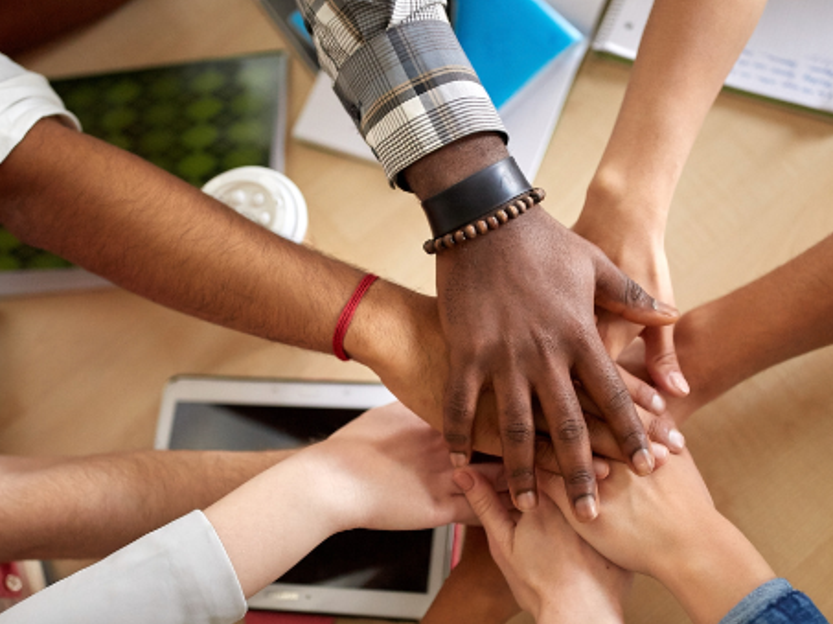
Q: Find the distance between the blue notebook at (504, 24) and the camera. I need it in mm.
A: 732 millimeters.
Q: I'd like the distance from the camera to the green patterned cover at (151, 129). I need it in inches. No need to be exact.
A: 31 inches.
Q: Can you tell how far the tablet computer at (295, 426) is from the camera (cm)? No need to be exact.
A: 69 centimeters.
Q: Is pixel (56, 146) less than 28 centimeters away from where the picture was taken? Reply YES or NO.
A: NO.
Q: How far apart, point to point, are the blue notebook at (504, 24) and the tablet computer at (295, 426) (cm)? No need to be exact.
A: 37 centimeters.
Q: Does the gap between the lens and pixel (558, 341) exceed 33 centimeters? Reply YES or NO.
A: YES.
